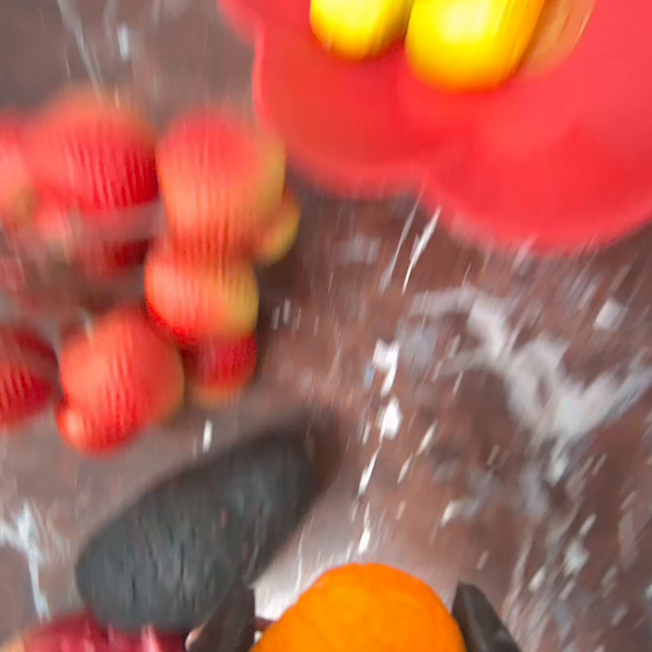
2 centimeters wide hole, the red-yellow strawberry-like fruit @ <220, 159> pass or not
No
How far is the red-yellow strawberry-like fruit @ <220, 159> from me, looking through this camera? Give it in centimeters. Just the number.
13
